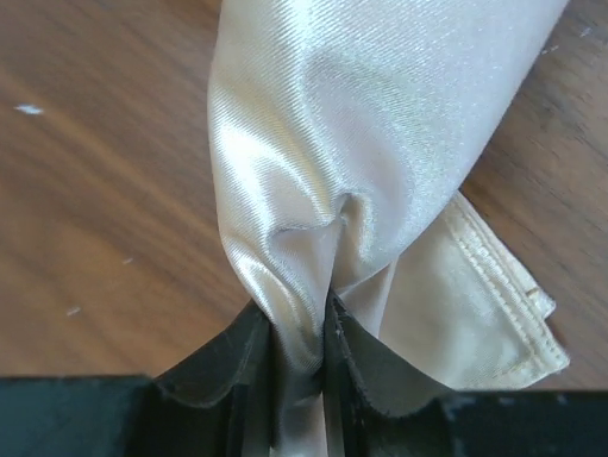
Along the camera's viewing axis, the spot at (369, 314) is 5.3 inches out.
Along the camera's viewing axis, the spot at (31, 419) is 1.3 inches out.
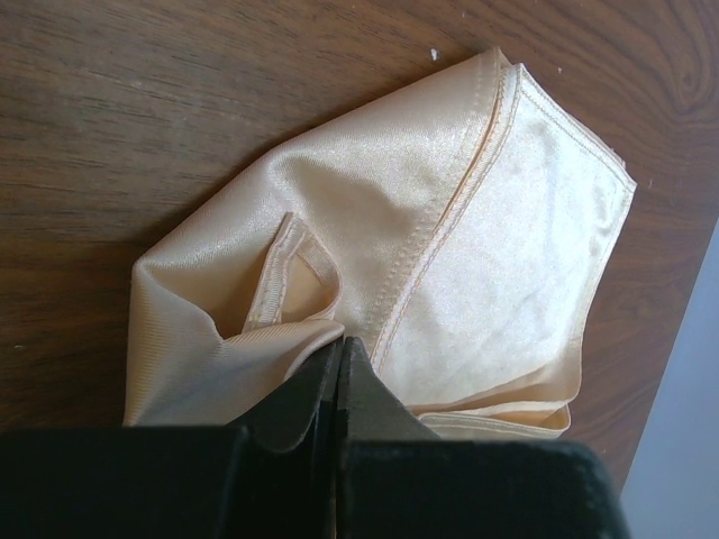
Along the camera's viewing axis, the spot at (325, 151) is 4.9 inches out.
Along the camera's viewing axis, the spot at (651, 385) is 20.1 inches out.
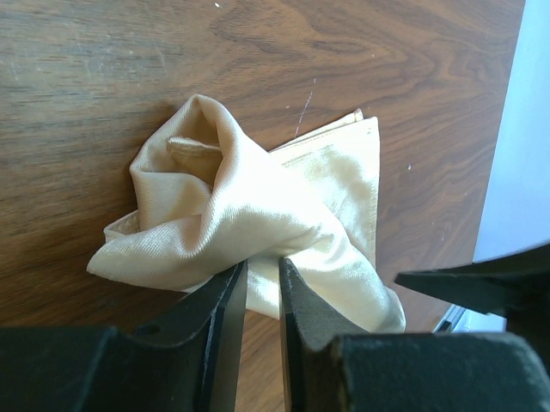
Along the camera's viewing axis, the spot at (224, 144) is 4.8 inches out.
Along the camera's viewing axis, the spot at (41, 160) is 3.7 inches out.
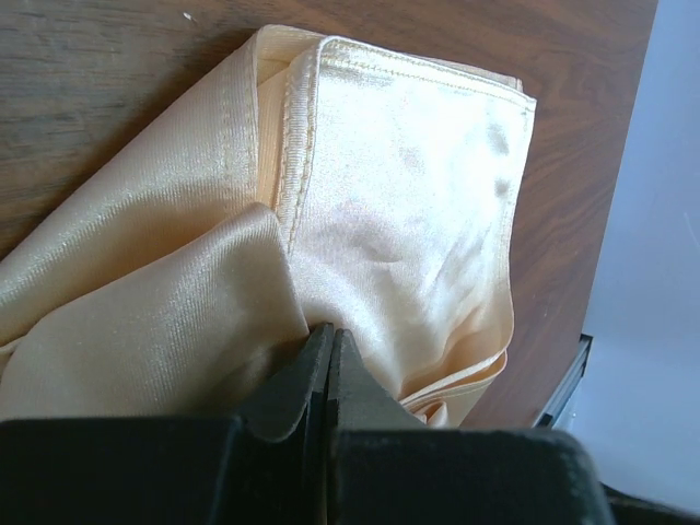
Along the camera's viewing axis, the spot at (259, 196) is 4.5 inches out.
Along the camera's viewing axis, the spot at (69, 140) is 3.2 inches out.
